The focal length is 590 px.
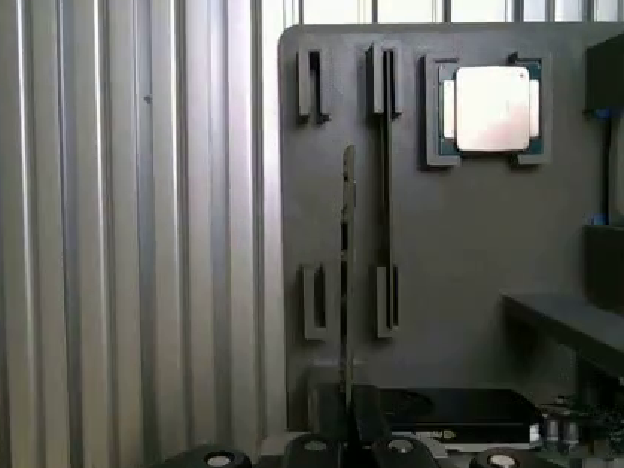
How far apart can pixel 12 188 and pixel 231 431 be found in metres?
0.17

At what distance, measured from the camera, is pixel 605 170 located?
315mm

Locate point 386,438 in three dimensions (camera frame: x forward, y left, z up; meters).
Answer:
(0.115, -0.015, -0.040)

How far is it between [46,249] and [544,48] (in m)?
0.28

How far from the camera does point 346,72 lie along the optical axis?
1.005 ft

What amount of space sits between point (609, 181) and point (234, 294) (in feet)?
0.67

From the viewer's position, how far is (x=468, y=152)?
30.2 centimetres

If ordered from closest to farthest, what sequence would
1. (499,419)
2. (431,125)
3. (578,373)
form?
1. (499,419)
2. (431,125)
3. (578,373)

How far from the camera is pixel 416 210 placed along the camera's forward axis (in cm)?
31.0

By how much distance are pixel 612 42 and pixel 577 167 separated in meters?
0.07

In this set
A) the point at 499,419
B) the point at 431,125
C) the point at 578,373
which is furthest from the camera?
the point at 578,373

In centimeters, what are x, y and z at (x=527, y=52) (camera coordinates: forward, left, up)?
(29.9, -11.0, 9.2)

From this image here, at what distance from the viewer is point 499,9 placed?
315mm

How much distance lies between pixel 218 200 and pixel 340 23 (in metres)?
0.11

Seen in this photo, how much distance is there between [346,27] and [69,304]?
0.21 m

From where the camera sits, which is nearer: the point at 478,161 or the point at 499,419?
the point at 499,419

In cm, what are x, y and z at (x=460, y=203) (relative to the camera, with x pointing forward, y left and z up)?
(31.2, -7.8, 1.6)

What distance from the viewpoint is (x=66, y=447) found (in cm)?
31.3

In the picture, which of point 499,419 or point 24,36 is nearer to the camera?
point 499,419

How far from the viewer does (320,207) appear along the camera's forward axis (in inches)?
12.14

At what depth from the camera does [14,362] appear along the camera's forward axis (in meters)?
0.31

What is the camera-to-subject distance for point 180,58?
1.012 ft
